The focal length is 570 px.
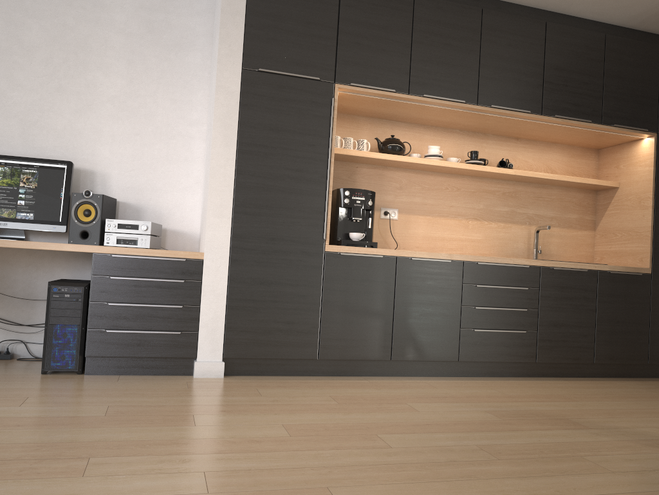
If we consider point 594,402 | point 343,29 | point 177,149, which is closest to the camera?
point 594,402

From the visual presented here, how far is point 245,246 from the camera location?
352 centimetres

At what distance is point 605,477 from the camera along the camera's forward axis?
2080 millimetres

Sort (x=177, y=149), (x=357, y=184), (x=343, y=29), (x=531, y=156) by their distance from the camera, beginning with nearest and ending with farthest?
(x=343, y=29) < (x=177, y=149) < (x=357, y=184) < (x=531, y=156)

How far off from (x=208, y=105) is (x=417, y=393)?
2.43 meters

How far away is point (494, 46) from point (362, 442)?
9.79 ft

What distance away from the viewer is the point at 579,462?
7.35ft

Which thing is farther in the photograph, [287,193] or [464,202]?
[464,202]

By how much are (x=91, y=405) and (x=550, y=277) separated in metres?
3.13

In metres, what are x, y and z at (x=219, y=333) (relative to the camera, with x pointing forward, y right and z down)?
(3.46, -0.67, 0.52)

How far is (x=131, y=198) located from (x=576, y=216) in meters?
3.63

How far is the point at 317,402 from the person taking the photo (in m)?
2.97

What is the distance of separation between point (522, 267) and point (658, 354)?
4.54 ft

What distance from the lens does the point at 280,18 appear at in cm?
361

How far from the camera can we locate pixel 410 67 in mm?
3863

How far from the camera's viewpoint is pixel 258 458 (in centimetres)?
206

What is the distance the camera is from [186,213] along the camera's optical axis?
401 cm

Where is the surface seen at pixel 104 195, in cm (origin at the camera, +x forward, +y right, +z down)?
(360, -142, -33)

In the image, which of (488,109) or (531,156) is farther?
(531,156)

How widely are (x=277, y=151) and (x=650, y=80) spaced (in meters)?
3.02

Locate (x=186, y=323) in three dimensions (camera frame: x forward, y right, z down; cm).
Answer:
(342, -86, 46)

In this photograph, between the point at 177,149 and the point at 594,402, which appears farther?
the point at 177,149

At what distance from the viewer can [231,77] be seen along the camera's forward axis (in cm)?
351
